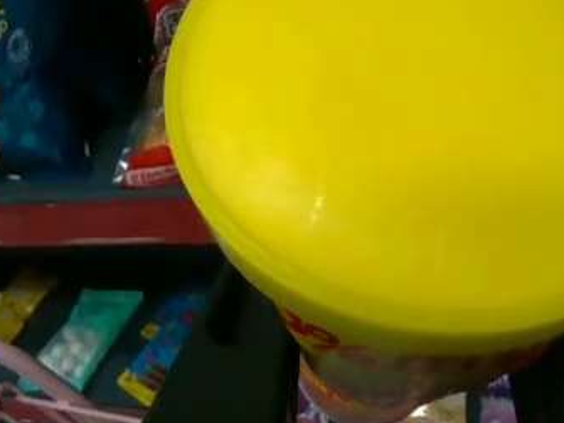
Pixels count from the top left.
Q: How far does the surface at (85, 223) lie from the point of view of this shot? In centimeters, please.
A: about 52.1 cm
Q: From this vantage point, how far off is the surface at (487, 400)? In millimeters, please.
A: about 650 mm
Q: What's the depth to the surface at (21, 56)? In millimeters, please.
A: about 572 mm
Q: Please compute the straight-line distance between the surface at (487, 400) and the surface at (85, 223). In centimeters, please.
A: about 50.2 cm
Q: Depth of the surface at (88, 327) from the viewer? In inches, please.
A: about 37.3 in
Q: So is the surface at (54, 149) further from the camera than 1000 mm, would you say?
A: no
